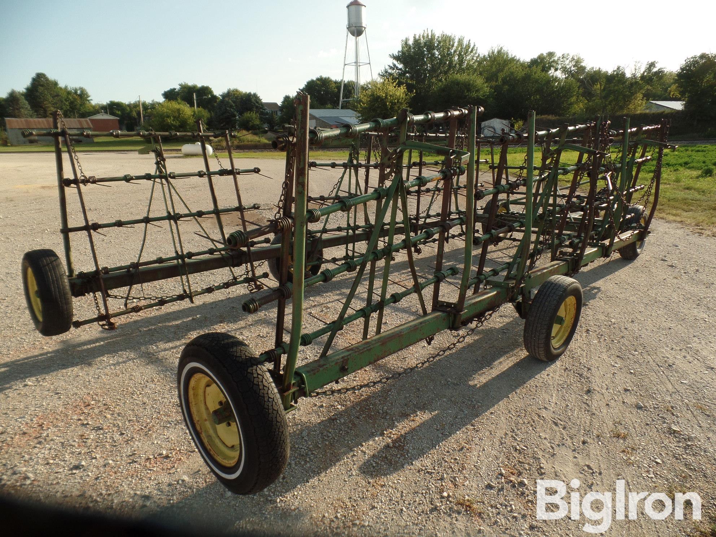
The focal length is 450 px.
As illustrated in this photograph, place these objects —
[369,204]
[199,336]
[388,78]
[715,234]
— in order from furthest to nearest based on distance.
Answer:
[388,78]
[369,204]
[715,234]
[199,336]

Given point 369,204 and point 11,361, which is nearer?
point 11,361

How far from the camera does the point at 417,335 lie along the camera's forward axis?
3541 mm

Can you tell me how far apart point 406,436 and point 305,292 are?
320 cm

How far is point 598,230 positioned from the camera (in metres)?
6.25

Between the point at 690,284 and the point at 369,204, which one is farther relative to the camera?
the point at 369,204

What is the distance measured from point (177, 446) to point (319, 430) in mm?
1036

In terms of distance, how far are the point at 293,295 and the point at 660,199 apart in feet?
43.8

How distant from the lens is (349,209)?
3.03 metres

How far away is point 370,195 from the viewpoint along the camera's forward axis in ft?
9.98

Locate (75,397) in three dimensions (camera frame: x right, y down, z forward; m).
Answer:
(-2.41, 1.10, 3.80)

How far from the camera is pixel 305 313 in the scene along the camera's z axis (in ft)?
17.9

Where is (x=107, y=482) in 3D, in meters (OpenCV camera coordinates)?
(-1.64, 1.40, 2.91)

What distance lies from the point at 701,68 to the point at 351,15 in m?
38.0

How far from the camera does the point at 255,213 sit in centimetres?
1124

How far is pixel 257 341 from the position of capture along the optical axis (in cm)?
482

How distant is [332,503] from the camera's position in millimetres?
2779

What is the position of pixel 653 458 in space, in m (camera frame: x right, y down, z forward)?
(2.11, 1.36, 3.19)

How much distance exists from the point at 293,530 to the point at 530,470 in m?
1.64

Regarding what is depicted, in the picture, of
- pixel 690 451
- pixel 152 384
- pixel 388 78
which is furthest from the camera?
pixel 388 78

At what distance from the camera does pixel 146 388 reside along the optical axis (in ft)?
13.0

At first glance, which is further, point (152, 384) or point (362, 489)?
point (152, 384)

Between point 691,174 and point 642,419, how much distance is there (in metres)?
15.8
